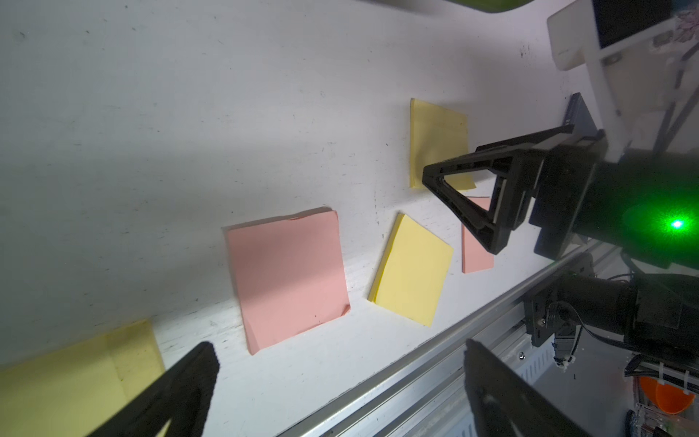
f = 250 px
Along where the gripper points, the separation between its tips and the pink note near (289, 278) is 7.2 centimetres.
Along where the gripper points, the separation between its tips and the aluminium rail near (434, 360) is 9.7 centimetres.
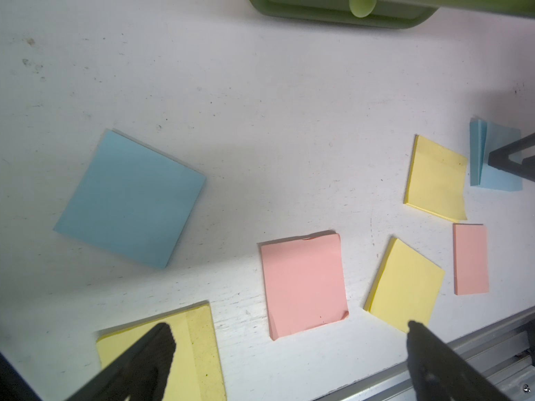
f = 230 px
Along where the gripper points, the separation between its tips and the larger pink note near (304, 284) is 9.4 centimetres.
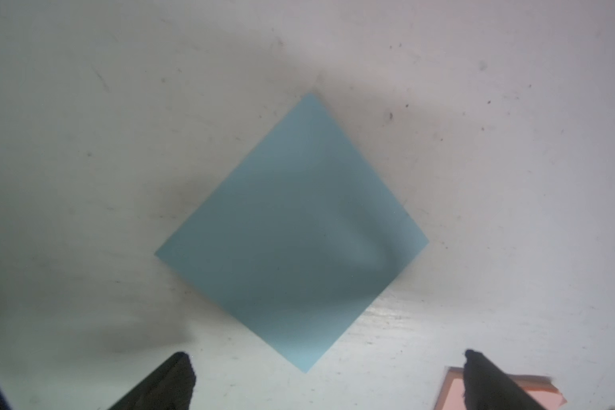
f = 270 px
Along where the gripper points, the separation between its tips and the light blue note near (291, 235) is 3.1 centimetres.
